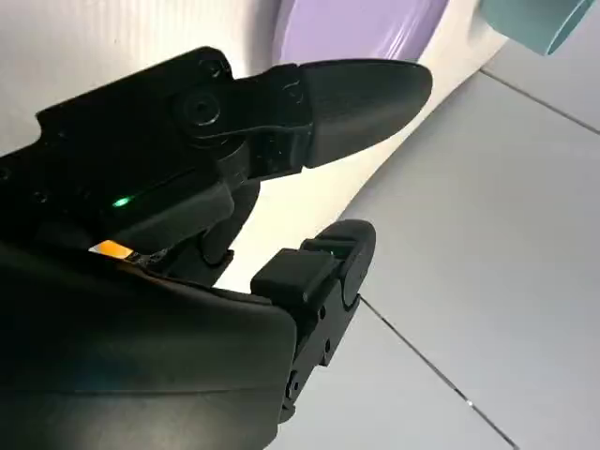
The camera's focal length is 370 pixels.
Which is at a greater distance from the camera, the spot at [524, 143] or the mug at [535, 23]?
The spot at [524, 143].

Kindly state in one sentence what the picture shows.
The picture shows a black robotic gripper above a pale surface, with a purple dish and a teal, cup-like object partly visible at the top.

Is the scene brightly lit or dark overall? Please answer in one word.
Bright

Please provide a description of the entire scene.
A black robotic gripper with two fingers extends from the left side of the view over a pale surface. A purple, plate-like object and part of a teal, cup-like object appear near the top edge. Light grey flooring or panelling with dark seams occupies the right side, and a small patch of orange is visible behind the gripper.

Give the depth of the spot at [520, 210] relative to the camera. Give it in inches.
23.2 inches.

